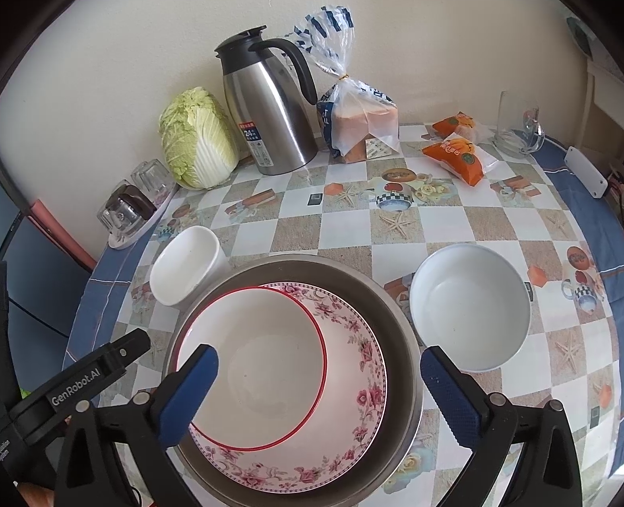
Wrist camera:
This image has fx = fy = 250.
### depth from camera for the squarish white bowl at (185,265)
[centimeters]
The camera is 32.7cm from the squarish white bowl at (185,265).

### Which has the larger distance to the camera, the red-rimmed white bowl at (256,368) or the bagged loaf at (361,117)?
The bagged loaf is deeper.

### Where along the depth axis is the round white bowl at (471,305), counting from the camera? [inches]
Roughly 7.5in.

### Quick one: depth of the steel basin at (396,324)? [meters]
Its depth is about 0.167m.

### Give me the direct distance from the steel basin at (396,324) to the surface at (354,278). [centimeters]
Just about 5.3cm.

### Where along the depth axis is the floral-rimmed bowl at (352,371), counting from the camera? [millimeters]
The camera is 176mm from the floral-rimmed bowl at (352,371).

